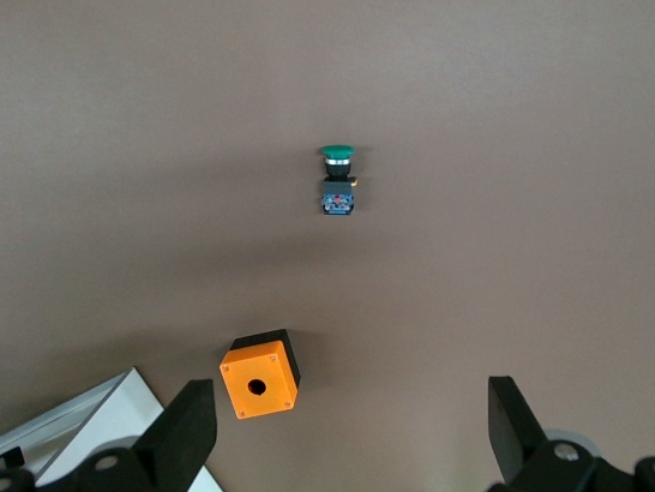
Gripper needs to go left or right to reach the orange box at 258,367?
Left for the orange box at 258,367.

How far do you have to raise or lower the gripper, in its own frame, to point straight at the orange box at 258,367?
You'd move 0.165 meters down.

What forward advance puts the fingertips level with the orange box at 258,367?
0.375 meters or so.

